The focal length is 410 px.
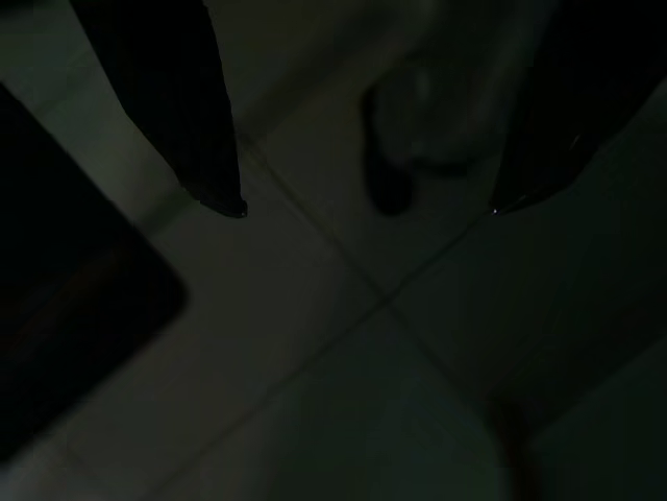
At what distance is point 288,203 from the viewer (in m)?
0.61

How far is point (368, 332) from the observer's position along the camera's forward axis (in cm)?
64.5

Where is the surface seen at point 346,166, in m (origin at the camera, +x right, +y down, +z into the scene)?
(0.018, -0.131, 0.594)

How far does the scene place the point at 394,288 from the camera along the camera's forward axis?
63.7 centimetres

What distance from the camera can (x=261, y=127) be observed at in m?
0.59

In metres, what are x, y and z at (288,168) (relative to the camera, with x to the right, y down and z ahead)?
(-0.067, -0.129, 0.600)

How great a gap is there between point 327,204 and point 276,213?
7.7 centimetres

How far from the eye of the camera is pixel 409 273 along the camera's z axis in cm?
63.4

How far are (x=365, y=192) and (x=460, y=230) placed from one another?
0.15 metres

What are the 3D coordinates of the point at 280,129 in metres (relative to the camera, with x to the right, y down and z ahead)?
(-0.076, -0.182, 0.588)

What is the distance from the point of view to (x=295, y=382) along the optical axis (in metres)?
0.66

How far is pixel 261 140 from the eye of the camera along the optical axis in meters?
0.59

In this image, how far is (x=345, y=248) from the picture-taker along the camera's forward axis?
2.040 ft

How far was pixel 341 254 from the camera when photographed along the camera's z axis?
0.62m
